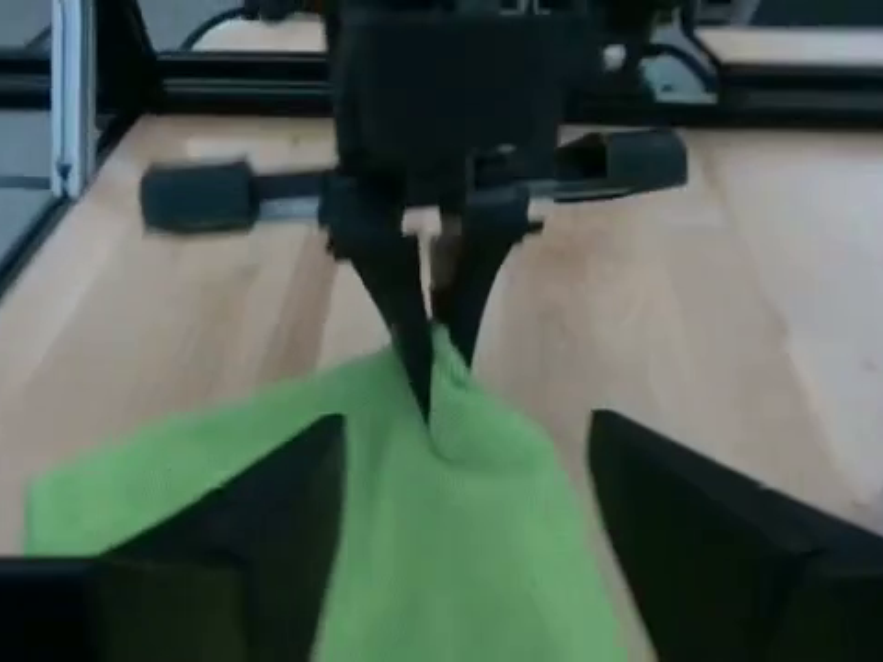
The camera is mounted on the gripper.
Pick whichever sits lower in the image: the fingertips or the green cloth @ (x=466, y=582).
the green cloth @ (x=466, y=582)
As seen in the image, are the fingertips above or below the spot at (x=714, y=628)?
above
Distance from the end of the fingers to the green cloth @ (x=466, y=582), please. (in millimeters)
about 132 mm
